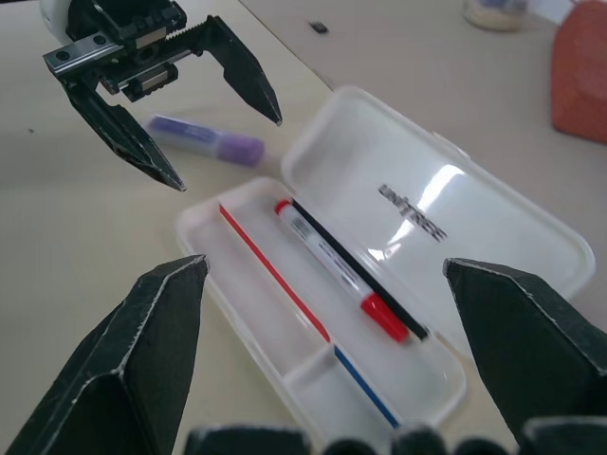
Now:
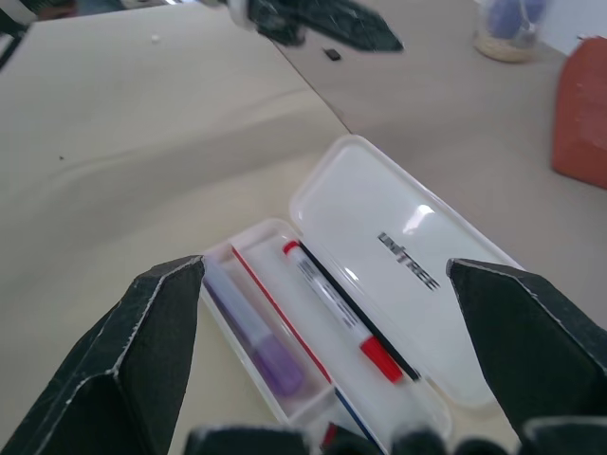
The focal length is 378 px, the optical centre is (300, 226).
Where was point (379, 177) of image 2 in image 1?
[376, 124]
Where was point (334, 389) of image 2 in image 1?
[333, 347]
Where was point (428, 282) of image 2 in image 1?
[434, 232]
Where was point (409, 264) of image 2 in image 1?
[413, 216]
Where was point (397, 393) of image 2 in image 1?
[403, 353]
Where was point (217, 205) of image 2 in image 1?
[202, 167]
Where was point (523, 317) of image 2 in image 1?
on the gripper
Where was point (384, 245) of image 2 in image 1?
[385, 197]
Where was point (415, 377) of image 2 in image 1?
[423, 335]
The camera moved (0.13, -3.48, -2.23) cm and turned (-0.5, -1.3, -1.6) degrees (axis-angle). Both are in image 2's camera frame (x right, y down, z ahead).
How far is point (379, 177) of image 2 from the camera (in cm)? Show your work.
In image 1: (376, 124)
Lens distortion: small
Corrected for the turn = (376, 124) rotated by (0.5, 1.3, 1.6) degrees = (388, 122)
Parallax in y = 122 − 177 = -55 px
Pixels from centre = 122 − 226 = -104 px
Depth = (focal length × move down − pixels from centre × move ahead) / parallax = (378 × (-3.48) − (-104) × (-2.23)) / (-55) = (-1315.44 − 231.92) / (-55) = -1547.36 / (-55) = 28.1 cm
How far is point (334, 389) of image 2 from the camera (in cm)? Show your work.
In image 1: (333, 347)
Lens distortion: small
Corrected for the turn = (333, 347) rotated by (0.5, 1.3, 1.6) degrees = (338, 345)
Parallax in y = 345 − 389 = -44 px
Pixels from centre = 345 − 226 = 119 px
Depth = (focal length × move down − pixels from centre × move ahead) / parallax = (378 × (-3.48) − 119 × (-2.23)) / (-44) = (-1315.44 − (-265.37)) / (-44) = -1050.07 / (-44) = 23.9 cm
